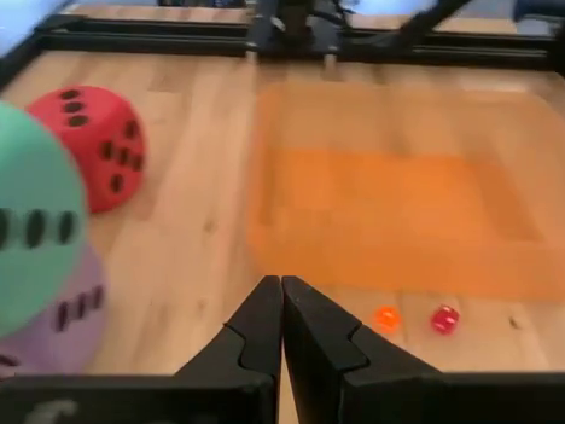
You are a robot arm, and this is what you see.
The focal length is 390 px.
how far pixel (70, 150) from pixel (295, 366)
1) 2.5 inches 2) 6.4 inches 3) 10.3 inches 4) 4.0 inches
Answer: 3) 10.3 inches
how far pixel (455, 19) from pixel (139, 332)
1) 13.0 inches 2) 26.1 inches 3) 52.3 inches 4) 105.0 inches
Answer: 2) 26.1 inches
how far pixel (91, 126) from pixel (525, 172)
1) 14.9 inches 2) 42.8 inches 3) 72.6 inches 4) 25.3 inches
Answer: 1) 14.9 inches
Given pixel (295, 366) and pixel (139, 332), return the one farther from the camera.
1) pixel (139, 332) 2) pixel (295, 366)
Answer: 1) pixel (139, 332)
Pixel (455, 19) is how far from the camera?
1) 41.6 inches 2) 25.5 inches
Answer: 2) 25.5 inches
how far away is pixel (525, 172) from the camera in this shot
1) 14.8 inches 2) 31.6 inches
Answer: 1) 14.8 inches
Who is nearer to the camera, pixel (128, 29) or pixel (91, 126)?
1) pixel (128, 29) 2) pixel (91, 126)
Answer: 2) pixel (91, 126)
